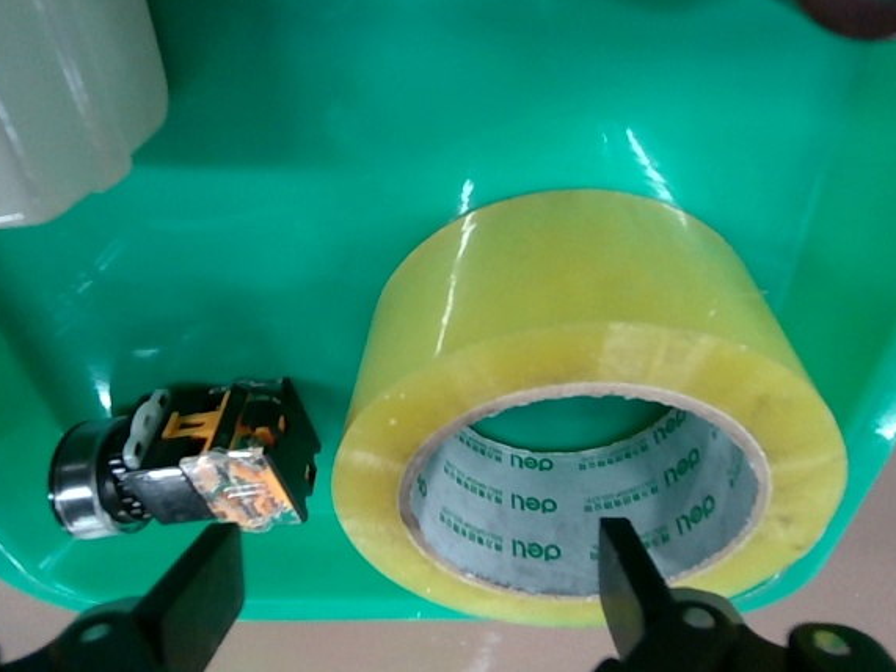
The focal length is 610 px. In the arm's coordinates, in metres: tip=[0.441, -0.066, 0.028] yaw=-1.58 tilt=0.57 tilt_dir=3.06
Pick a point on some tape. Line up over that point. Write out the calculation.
Tape: at (548, 299)
Spot straight below the gripper: (423, 532)
Offset right in the image ~ 0.027 m
Offset up in the image ~ 0.081 m
Image right, in the arm's axes = (cos(yaw), sin(yaw)) = (cos(-1.58), sin(-1.58)) = (-0.009, -1.000)
Image up, in the arm's axes = (-sin(yaw), cos(yaw)) = (1.000, -0.009)
Move = offset right * image right + offset up * image up = 0.027 * (-0.009, -1.000) + 0.081 * (1.000, -0.009) = (0.081, -0.028) m
New position = tip + move = (0.441, -0.066) + (0.081, -0.028) = (0.522, -0.094) m
Length of the move = sqrt(0.081**2 + (-0.028)**2) = 0.086 m
Already lined up (within 0.02 m)? 0.086 >= 0.02, so no
